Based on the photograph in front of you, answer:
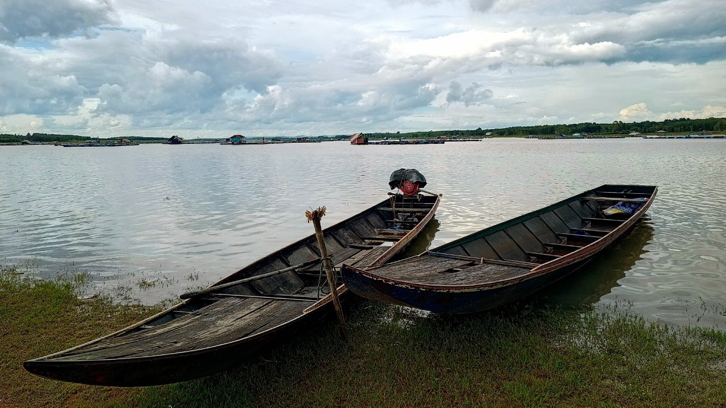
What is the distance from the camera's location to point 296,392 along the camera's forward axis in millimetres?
5633

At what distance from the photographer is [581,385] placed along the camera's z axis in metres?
5.66

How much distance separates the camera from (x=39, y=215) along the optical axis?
19344 millimetres

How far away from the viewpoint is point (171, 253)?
13406mm

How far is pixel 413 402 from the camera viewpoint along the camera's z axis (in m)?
5.39

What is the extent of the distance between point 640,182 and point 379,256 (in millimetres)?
26119

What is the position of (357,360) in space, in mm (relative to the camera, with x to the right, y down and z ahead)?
(-81, 2351, 6402)

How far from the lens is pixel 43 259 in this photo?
12.6 m

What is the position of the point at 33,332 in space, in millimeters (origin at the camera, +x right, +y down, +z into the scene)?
(-5724, 2230, 7414)

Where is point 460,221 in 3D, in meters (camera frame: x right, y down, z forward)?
(4.03, 0.71, 17.59)

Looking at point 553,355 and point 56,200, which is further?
point 56,200

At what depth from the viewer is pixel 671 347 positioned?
6660 millimetres

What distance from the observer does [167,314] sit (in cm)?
667

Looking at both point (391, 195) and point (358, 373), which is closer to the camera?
point (358, 373)

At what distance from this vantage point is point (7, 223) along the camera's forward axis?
58.2ft

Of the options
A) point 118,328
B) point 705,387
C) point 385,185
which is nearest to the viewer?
point 705,387

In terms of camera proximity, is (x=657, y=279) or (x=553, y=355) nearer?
(x=553, y=355)

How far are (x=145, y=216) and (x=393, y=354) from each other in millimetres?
16330

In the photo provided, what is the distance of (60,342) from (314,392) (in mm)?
4580

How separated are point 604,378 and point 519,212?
1376 cm

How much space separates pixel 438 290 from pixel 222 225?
13018 mm

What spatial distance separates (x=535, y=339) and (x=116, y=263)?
11.3m

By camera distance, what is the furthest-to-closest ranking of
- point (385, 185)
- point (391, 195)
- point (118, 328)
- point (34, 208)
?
point (385, 185) > point (34, 208) > point (391, 195) > point (118, 328)
